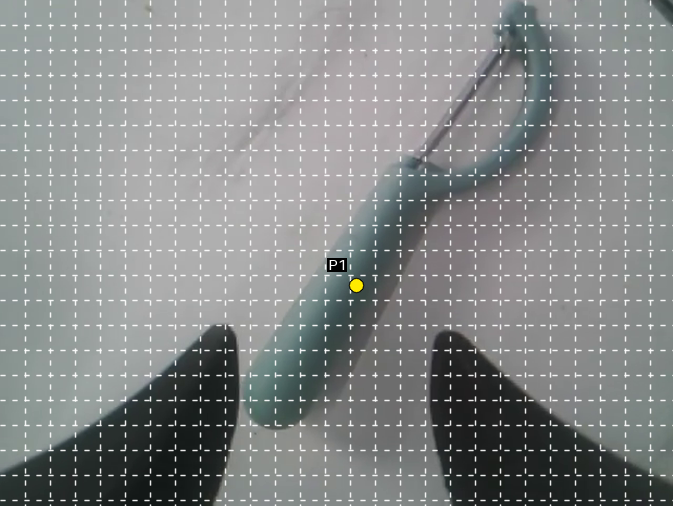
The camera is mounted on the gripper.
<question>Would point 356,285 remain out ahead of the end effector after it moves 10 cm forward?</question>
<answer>no</answer>
